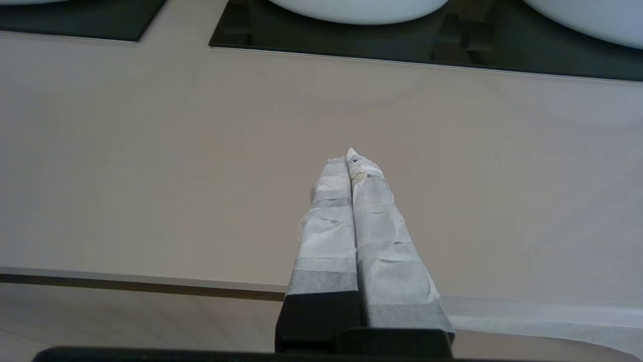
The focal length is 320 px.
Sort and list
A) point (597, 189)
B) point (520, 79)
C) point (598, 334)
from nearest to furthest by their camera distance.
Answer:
point (598, 334)
point (597, 189)
point (520, 79)

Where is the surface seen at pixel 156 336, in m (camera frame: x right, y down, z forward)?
(-0.113, 0.104, 0.217)

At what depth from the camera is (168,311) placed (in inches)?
8.63

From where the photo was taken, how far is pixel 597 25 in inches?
15.24

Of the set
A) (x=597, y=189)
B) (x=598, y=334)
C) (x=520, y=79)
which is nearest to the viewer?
(x=598, y=334)

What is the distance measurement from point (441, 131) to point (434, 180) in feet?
0.193

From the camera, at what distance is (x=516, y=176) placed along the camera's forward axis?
287 mm

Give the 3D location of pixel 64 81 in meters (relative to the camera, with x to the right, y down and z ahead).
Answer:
(-0.268, -0.104, 0.332)

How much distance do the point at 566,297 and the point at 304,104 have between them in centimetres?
26.9

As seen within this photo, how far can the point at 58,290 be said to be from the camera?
22.0 cm

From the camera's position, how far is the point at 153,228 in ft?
0.811

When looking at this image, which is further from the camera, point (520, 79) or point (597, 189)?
point (520, 79)

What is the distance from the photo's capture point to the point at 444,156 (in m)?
0.297

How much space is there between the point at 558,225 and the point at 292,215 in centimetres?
21.6

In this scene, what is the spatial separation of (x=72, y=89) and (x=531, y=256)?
449mm

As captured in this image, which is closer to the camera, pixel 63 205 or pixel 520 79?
pixel 63 205

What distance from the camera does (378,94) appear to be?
0.337m

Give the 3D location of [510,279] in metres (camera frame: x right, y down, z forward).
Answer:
(0.137, 0.071, 0.235)

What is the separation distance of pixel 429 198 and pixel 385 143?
6.6 centimetres

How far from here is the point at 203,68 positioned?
0.350 m

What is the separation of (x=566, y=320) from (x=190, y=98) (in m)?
0.364

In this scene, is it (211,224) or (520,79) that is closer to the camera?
(211,224)

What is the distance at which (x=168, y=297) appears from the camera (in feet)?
0.724
